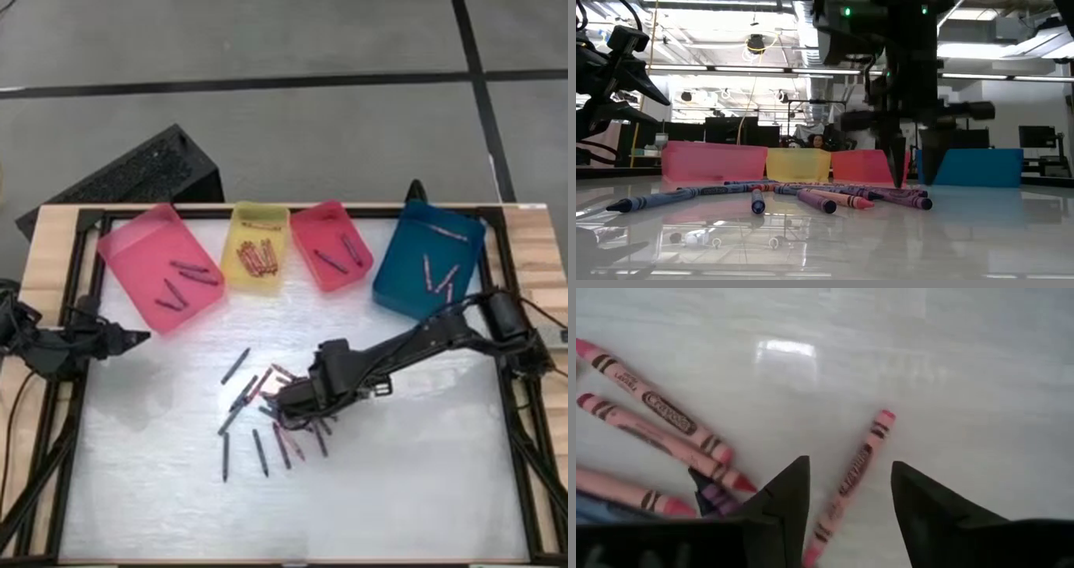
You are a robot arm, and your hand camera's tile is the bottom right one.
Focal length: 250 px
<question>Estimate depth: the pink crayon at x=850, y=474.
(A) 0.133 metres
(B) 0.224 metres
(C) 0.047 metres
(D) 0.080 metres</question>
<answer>(A) 0.133 metres</answer>
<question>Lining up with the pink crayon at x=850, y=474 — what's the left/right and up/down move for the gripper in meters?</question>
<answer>Right 0.002 metres / down 0.014 metres</answer>
